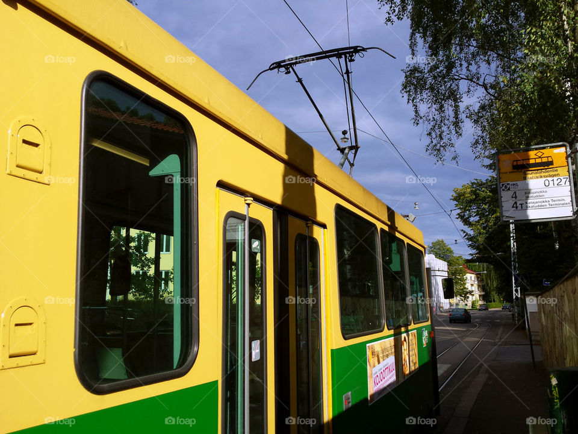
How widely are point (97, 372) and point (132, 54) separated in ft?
4.04

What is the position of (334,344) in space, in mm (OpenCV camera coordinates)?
(342, 958, 3883)

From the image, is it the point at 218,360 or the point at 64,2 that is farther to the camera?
the point at 218,360

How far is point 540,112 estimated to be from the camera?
393 inches

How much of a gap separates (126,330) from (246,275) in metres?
0.76

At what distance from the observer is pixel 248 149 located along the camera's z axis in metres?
2.94

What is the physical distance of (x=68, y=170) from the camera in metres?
1.72

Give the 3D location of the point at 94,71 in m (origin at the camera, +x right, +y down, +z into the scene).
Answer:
(-0.71, -0.53, 1.89)

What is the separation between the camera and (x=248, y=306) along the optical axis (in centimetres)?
272

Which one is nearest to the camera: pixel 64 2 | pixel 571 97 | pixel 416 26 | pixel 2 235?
pixel 2 235

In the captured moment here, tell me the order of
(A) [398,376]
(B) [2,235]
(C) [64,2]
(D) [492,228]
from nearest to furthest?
(B) [2,235] → (C) [64,2] → (A) [398,376] → (D) [492,228]

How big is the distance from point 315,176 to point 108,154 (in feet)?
6.92

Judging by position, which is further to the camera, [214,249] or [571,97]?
[571,97]

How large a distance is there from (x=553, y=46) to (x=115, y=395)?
10132 mm

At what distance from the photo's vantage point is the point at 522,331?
108 feet

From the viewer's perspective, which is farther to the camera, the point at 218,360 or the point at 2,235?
the point at 218,360

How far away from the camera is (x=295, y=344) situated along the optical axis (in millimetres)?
3295

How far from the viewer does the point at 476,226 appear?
3497 cm

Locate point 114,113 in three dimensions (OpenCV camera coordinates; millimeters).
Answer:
(-681, -402, 2010)

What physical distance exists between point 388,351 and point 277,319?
260cm

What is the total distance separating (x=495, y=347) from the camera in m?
23.7

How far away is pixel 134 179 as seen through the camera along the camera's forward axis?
86.6 inches

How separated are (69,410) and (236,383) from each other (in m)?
1.06
